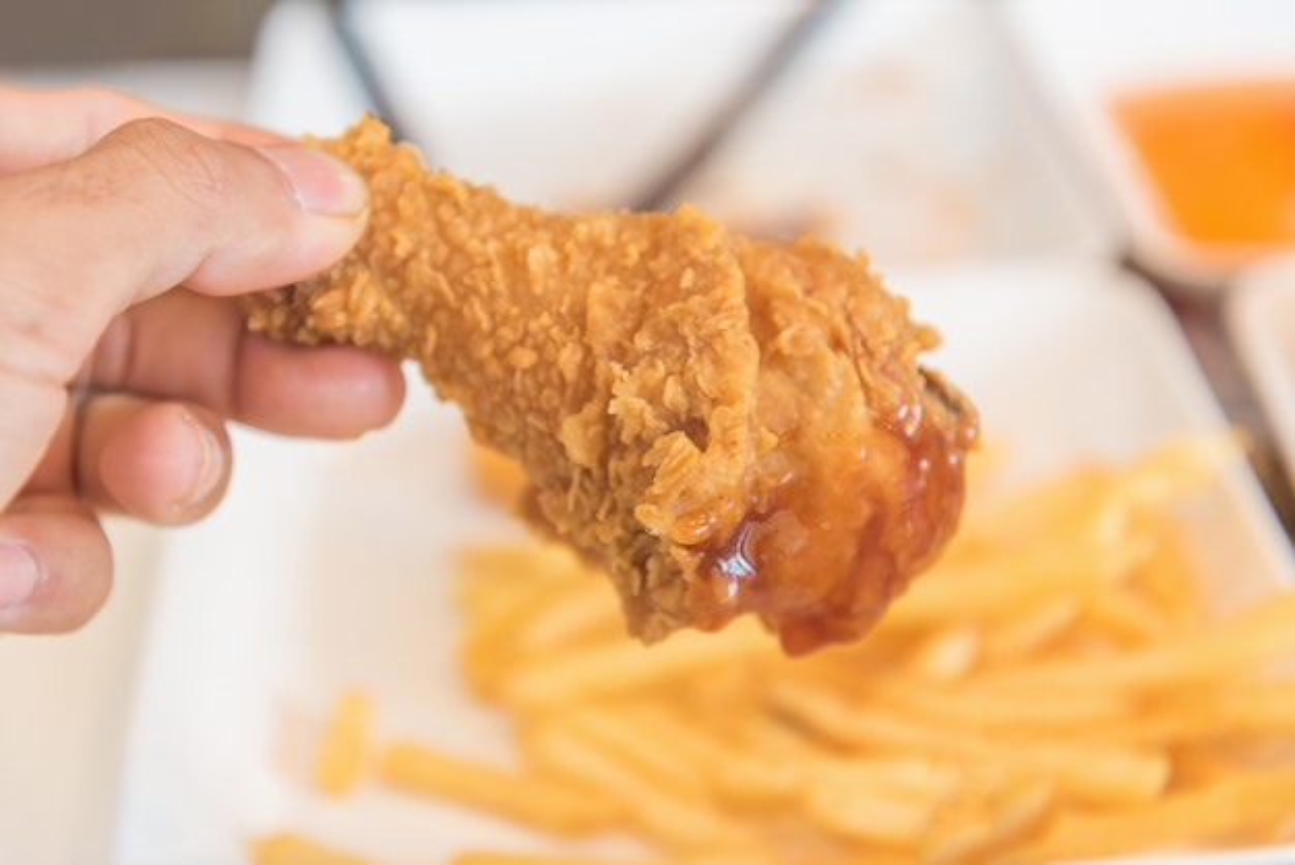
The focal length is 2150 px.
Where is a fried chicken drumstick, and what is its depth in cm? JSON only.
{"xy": [665, 392], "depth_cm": 29.1}
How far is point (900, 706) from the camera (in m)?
0.370
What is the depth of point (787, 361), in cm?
29.3
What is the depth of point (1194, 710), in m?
0.367
